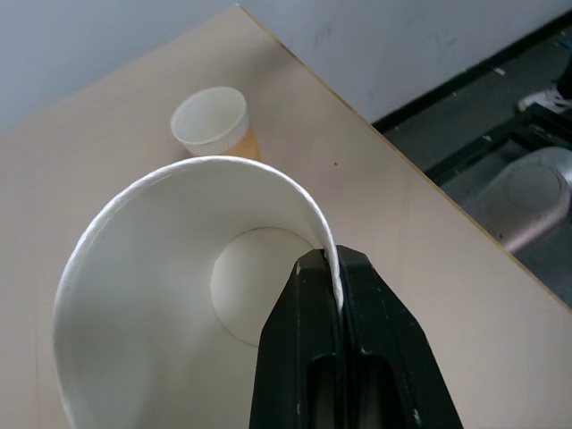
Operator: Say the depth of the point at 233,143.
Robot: 12in
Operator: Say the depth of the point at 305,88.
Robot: 16in
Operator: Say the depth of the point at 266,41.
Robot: 18in
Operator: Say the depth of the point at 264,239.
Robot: 6in
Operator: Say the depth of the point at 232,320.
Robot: 6in
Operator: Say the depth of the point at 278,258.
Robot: 6in
